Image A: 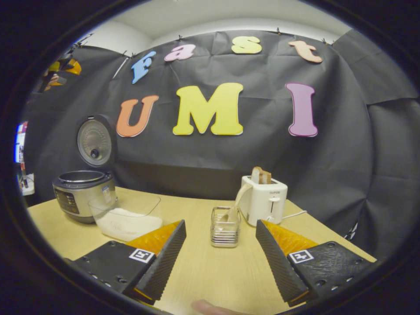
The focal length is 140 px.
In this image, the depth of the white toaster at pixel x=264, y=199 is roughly 40.0 cm.
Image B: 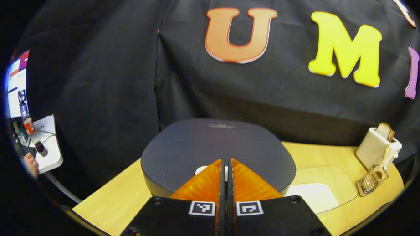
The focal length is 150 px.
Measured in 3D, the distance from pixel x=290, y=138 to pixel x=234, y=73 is 40.3 cm.
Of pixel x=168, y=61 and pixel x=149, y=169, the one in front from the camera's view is pixel x=149, y=169.
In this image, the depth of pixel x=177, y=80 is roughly 70.0 cm.
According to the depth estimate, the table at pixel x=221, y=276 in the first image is 18.3 cm from the camera.
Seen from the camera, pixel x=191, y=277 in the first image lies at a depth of 17.7 cm.
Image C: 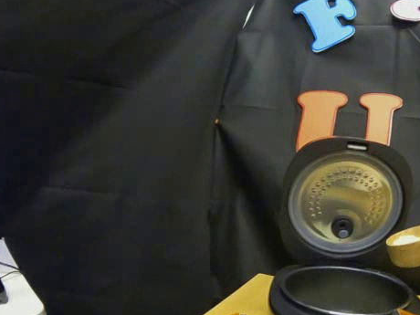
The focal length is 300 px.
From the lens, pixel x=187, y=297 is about 90.0 cm away.
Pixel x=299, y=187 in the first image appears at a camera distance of 58.4 cm.
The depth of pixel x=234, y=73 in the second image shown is 53.9 cm.
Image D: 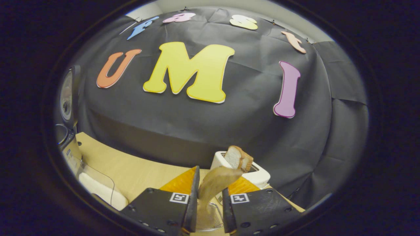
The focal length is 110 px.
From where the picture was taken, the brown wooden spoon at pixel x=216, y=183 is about 8.7 cm away.
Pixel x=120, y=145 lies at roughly 40.1 cm from the camera.
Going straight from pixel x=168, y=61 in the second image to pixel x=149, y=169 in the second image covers 66.2 cm.
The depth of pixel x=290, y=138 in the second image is 56.5 cm.
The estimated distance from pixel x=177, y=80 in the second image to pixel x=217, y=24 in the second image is 36.7 cm.
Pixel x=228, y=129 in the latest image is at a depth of 41.4 cm.
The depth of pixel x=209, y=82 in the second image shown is 59.7 cm.
